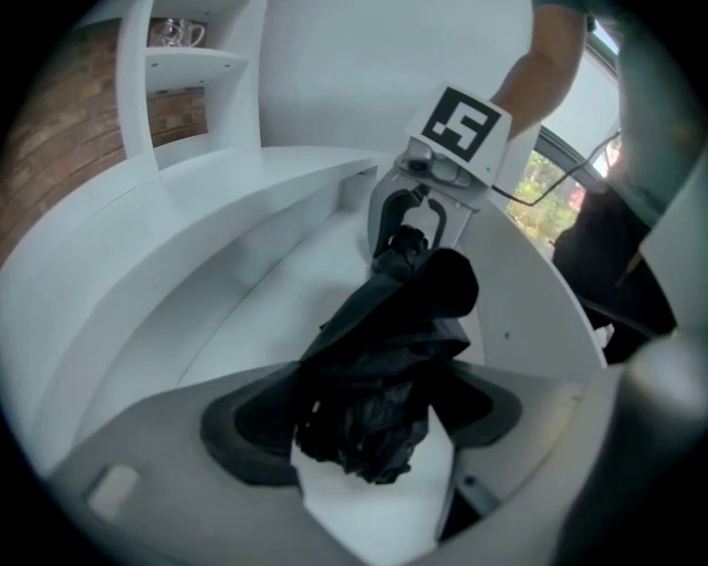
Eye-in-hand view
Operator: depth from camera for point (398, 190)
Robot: Point (398, 190) lies at roughly 0.173 m from the camera.
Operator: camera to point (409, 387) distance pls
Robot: The image puts point (409, 387) at a depth of 0.093 m.
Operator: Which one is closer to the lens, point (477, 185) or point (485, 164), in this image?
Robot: In the depth comparison of point (477, 185) and point (485, 164), the closer one is point (485, 164).
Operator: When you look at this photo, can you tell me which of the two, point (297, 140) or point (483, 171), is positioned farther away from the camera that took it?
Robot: Between point (297, 140) and point (483, 171), the greater distance from the camera belongs to point (297, 140).
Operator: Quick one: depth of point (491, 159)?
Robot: From the lens, point (491, 159) is about 0.099 m away.
